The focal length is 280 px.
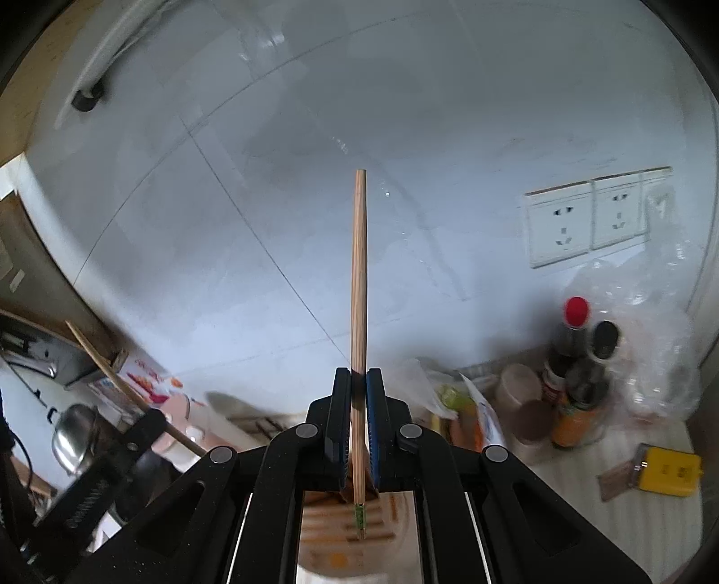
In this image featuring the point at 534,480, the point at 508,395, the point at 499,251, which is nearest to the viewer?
the point at 534,480

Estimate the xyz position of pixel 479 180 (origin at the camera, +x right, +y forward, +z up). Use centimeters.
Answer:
(11.0, 21.8, 11.4)

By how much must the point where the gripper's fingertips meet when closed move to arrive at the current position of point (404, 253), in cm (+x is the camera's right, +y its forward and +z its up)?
(4.5, 14.8, 9.0)

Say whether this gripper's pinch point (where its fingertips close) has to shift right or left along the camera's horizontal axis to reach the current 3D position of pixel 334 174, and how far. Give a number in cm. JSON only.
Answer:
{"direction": "left", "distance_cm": 2.3}

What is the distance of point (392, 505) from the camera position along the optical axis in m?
0.206

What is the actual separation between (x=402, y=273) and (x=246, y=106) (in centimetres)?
23.1

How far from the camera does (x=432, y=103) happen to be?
17.6cm

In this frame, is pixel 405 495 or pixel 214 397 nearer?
pixel 405 495

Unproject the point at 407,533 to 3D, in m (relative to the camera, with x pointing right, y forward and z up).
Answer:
(0.043, 0.183, -0.204)

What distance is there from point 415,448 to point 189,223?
0.310m

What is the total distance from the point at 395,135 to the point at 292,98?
0.304 ft

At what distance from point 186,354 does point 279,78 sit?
1.493 feet

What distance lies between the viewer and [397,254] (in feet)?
0.914

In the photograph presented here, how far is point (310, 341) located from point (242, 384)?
20.7 cm

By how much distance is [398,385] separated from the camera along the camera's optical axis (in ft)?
1.171

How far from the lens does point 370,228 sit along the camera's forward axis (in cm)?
26.1

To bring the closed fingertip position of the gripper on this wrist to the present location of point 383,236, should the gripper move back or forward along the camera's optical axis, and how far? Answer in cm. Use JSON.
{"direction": "forward", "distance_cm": 13.6}

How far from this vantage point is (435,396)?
31.4 centimetres

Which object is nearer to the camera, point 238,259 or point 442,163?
point 442,163

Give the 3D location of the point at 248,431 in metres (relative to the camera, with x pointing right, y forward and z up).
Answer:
(-0.270, 0.595, -0.309)

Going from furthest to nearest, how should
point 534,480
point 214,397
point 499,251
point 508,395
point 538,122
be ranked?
point 214,397
point 508,395
point 499,251
point 538,122
point 534,480

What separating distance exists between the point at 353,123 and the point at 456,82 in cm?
9.4

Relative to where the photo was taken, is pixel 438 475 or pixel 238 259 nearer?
pixel 438 475

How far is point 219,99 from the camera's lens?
0.566ft

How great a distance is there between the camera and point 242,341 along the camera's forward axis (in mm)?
388

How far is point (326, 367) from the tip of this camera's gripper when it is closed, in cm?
29.7

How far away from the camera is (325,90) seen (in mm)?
174
